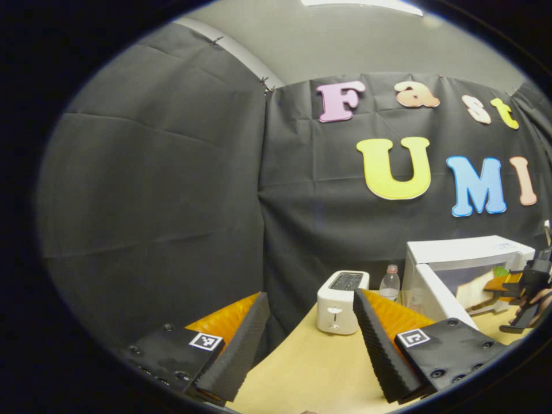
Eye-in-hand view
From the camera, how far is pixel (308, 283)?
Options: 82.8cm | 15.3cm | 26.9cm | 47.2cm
82.8cm
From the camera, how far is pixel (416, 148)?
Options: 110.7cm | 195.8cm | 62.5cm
62.5cm
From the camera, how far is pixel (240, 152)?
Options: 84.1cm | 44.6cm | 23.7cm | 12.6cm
84.1cm
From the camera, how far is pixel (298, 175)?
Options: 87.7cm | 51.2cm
87.7cm
